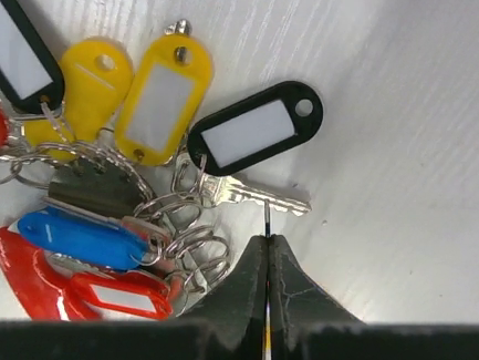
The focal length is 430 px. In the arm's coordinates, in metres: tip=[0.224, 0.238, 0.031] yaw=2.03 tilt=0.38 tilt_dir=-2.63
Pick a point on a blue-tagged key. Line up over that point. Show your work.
Blue-tagged key: at (103, 245)
Where the gripper would land: (270, 209)
Offset right in the image ≈ -0.063 m
Offset up in the image ≈ -0.009 m
Image right, in the arm's axes = (cos(yaw), sin(yaw)) = (cos(2.03), sin(2.03)) = (-0.443, 0.896)
Image up, in the arm's axes = (-sin(yaw), cos(yaw)) = (-0.896, -0.443)
Move = offset right × image right + offset up × image up = -0.063 × (-0.443, 0.896) + (-0.009) × (-0.896, -0.443) = (0.036, -0.052) m
Target = tip + move = (0.224, 0.238) + (0.036, -0.052) = (0.260, 0.186) m
Length of the move = √(0.036² + (-0.052)²) = 0.063 m
Lined up to begin with (within 0.02 m)? 0.063 ≥ 0.02, so no
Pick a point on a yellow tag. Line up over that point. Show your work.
Yellow tag: at (167, 92)
Where the gripper would land: (270, 209)
Offset right in the image ≈ -0.034 m
Offset up in the image ≈ 0.047 m
Image right, in the arm's axes = (cos(yaw), sin(yaw)) = (cos(2.03), sin(2.03)) = (-0.443, 0.896)
Image up, in the arm's axes = (-sin(yaw), cos(yaw)) = (-0.896, -0.443)
Move = offset right × image right + offset up × image up = -0.034 × (-0.443, 0.896) + 0.047 × (-0.896, -0.443) = (-0.027, -0.051) m
Target = tip + move = (0.224, 0.238) + (-0.027, -0.051) = (0.197, 0.187) m
Length of the move = √((-0.027)² + (-0.051)²) = 0.058 m
Lined up to begin with (within 0.02 m)? 0.058 ≥ 0.02, so no
